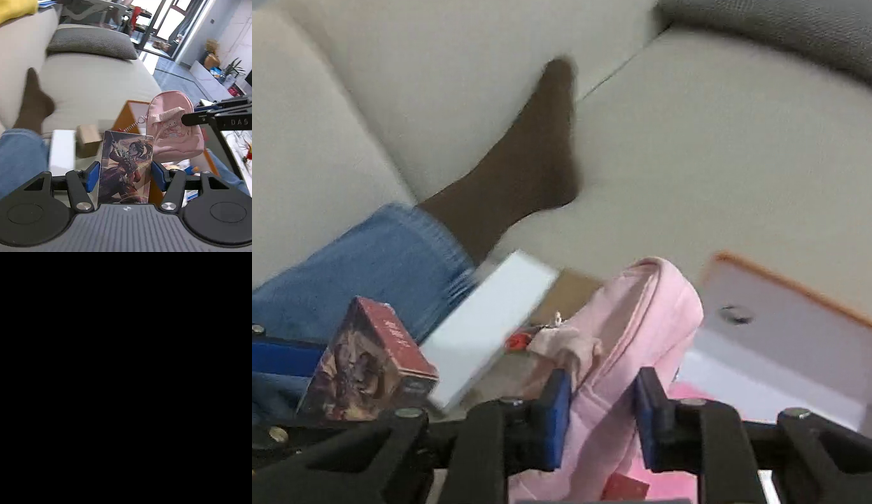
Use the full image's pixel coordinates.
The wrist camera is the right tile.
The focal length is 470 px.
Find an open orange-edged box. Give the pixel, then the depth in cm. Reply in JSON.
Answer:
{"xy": [835, 342], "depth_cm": 29.7}

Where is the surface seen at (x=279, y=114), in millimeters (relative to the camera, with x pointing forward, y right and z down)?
(394, -278, -135)

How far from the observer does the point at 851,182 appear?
49.9 centimetres

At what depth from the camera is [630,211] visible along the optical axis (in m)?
0.505

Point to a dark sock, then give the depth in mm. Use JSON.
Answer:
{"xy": [517, 156], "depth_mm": 519}

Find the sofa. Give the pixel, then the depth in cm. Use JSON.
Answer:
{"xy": [740, 169], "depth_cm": 52.6}

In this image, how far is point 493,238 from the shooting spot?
1.565 ft

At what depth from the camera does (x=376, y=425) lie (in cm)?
8.4

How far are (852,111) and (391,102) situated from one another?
0.605 metres

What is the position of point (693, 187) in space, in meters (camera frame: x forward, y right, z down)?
(0.515, 0.146, -0.072)

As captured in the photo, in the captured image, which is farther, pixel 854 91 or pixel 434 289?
pixel 854 91

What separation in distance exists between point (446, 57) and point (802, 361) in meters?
0.459

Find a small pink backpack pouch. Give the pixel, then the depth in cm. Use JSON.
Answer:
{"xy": [613, 348], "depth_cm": 14.4}

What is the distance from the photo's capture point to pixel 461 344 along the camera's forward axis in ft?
1.311

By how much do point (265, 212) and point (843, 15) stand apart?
80.6 cm

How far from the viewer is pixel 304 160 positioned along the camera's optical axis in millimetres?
416

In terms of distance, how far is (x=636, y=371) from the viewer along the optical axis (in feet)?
0.462

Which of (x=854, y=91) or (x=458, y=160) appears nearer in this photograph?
(x=458, y=160)

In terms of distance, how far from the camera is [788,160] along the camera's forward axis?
0.529 metres

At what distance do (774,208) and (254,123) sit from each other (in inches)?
21.61

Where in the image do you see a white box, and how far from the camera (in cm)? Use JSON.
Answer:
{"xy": [492, 329], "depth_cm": 40.7}

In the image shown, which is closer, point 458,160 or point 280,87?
point 280,87
